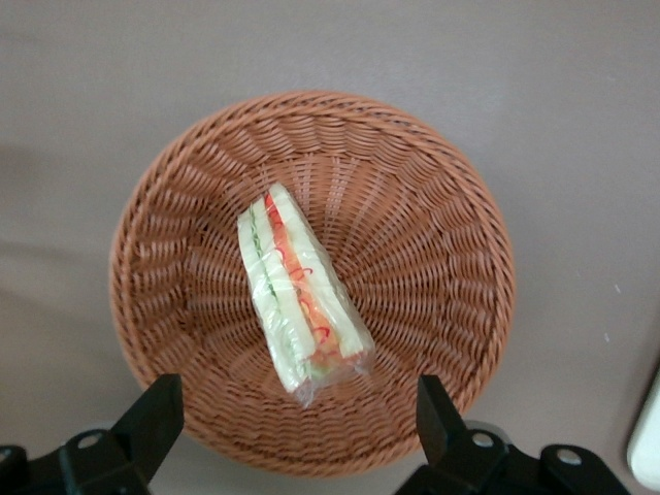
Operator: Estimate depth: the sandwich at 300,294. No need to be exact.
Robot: 239 mm.
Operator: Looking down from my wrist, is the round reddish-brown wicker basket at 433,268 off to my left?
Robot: No.
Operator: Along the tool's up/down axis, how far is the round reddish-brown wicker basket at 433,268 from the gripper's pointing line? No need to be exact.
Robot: Up 12 mm.
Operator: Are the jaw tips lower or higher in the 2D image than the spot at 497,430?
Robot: Higher.
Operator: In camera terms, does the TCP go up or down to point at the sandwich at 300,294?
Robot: Up.
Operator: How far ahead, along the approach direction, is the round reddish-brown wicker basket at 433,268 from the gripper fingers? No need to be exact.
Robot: 166 mm.
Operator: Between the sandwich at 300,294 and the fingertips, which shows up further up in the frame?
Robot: The sandwich at 300,294.
